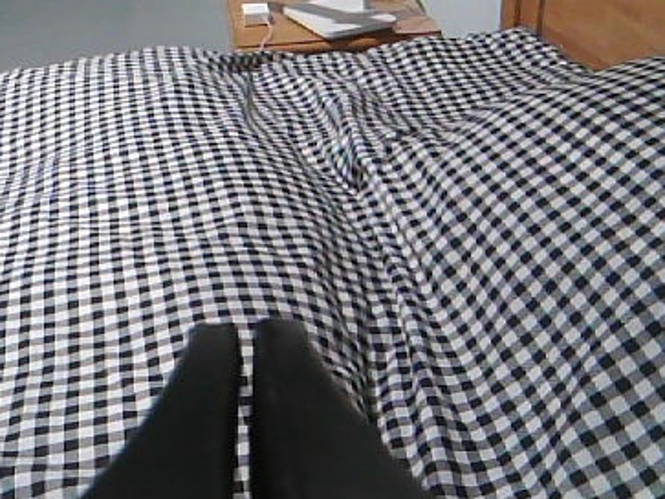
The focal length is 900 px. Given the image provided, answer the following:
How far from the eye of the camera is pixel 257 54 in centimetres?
145.9

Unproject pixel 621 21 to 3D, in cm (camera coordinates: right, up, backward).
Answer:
(39.0, 31.1, -125.6)

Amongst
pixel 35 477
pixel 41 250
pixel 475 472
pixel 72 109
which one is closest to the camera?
pixel 35 477

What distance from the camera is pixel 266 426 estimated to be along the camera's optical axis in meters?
0.096

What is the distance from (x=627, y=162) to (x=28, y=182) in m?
0.653

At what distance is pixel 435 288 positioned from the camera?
0.873 metres

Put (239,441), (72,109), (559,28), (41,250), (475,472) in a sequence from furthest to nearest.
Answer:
(559,28), (72,109), (41,250), (475,472), (239,441)

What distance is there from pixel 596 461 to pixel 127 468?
0.627m

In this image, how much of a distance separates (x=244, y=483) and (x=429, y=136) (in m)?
0.954

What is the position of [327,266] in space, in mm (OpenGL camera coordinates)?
(-5, -17, -876)

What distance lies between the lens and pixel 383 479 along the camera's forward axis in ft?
0.272

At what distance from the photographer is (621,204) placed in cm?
78.3

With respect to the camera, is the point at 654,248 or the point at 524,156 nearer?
the point at 654,248

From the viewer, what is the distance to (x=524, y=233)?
0.831 meters

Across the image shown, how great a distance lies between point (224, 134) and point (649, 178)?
0.507m

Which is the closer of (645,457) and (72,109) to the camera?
(645,457)

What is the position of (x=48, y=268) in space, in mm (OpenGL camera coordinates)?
(-267, -19, -844)

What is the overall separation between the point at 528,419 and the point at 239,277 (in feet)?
0.874

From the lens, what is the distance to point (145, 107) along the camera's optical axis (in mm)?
1167

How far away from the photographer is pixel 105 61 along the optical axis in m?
1.345

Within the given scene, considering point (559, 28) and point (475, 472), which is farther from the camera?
point (559, 28)

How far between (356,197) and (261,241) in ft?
0.652

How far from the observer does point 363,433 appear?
0.089m
